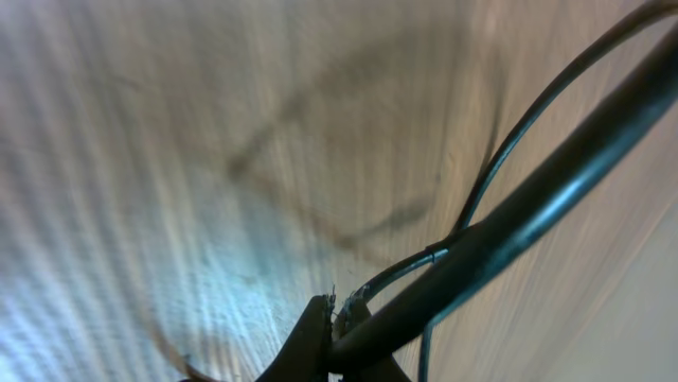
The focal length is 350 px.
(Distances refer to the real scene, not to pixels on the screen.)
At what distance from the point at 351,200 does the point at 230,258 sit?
5.9cm

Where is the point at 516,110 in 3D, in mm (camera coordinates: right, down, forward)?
(93, -43, 180)

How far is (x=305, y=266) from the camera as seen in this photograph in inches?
6.62

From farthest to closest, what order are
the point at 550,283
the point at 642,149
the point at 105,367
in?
the point at 550,283
the point at 642,149
the point at 105,367

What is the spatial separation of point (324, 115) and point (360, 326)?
3.32 inches

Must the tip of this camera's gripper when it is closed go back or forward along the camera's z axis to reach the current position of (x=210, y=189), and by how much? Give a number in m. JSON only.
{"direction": "forward", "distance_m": 0.029}

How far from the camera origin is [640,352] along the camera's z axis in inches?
18.98

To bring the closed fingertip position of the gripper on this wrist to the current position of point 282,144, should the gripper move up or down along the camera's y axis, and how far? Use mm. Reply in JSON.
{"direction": "up", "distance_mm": 51}

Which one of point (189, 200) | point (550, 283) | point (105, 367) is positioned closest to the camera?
point (189, 200)

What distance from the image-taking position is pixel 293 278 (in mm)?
169

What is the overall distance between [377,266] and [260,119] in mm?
113

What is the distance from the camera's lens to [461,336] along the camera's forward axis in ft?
1.01

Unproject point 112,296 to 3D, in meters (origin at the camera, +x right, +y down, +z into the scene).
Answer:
(-0.086, 0.039, 0.129)

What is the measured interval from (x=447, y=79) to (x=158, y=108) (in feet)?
0.37

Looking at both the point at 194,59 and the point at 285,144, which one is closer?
the point at 194,59

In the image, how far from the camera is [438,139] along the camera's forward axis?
16.4cm

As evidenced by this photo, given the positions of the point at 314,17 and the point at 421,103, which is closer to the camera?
the point at 314,17

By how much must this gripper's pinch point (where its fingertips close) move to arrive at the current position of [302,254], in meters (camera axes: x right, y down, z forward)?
(-0.017, -0.005, 0.067)

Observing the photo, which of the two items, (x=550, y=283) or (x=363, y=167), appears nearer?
(x=363, y=167)

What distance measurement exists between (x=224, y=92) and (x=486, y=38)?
0.367 feet

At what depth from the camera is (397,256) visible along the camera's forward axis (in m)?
0.20

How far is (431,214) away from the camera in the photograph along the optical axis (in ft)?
0.63

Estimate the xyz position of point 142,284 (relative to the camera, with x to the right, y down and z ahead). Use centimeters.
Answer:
(-7.6, 3.6, 13.2)

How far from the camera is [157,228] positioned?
0.403 feet

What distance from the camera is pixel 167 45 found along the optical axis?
0.315ft

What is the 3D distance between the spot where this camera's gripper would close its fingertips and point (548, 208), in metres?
0.06

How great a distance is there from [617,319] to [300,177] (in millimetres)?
589
